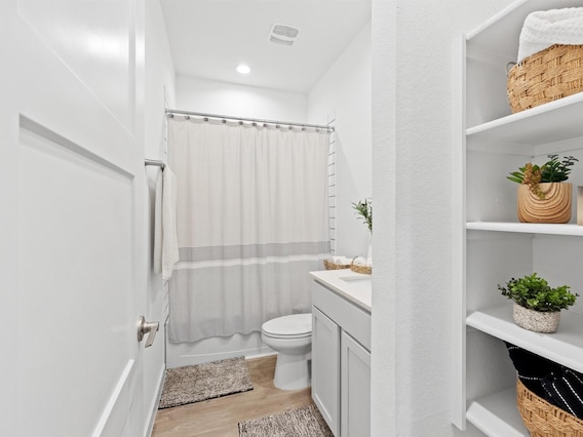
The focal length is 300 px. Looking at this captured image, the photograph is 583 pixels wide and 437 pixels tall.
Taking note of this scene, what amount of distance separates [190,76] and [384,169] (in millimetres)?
2693

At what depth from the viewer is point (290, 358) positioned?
2169 mm

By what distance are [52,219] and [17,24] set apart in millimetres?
234

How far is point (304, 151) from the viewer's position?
9.15ft

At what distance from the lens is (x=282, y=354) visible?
7.19ft

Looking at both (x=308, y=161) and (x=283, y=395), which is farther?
(x=308, y=161)

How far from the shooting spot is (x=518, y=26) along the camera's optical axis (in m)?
0.82

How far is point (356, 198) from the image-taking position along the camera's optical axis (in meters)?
2.34

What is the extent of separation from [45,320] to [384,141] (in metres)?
0.88

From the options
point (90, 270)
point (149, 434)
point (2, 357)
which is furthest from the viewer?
point (149, 434)

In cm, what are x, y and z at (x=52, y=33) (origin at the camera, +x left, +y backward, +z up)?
(32, -41, 25)

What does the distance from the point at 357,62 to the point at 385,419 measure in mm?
2251

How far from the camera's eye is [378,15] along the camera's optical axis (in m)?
0.94

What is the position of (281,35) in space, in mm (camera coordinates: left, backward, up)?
(71, -2275, 1393)

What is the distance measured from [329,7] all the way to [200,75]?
4.90ft

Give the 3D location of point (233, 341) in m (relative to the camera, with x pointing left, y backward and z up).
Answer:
(0.51, -2.69, -1.10)

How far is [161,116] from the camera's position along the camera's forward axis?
2192 millimetres

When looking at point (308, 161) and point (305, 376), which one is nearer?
point (305, 376)

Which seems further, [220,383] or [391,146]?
[220,383]

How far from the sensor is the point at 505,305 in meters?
1.00

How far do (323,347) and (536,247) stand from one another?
3.82 ft

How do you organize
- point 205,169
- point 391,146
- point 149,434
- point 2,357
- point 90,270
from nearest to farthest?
1. point 2,357
2. point 90,270
3. point 391,146
4. point 149,434
5. point 205,169

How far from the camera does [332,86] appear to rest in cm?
270
